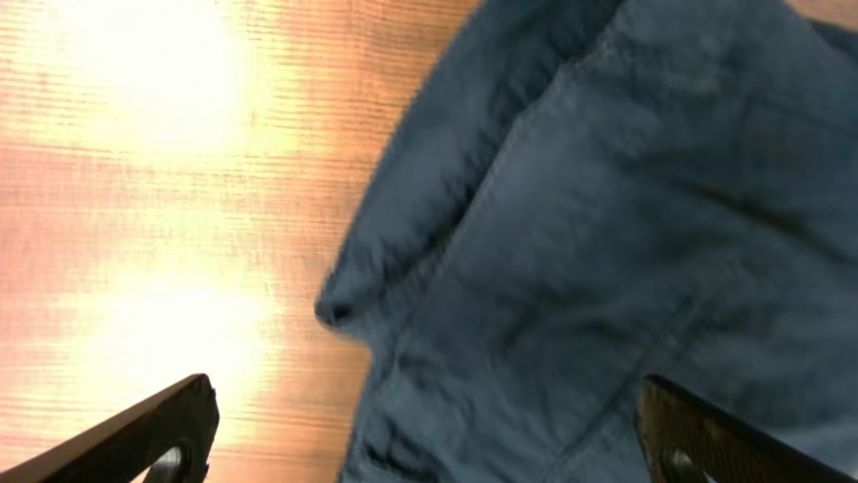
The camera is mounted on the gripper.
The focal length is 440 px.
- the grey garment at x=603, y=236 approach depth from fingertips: 9.3 cm.
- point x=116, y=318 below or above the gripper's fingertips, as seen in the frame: Above.
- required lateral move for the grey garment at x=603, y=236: Right.
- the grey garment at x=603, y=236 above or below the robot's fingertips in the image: Above.
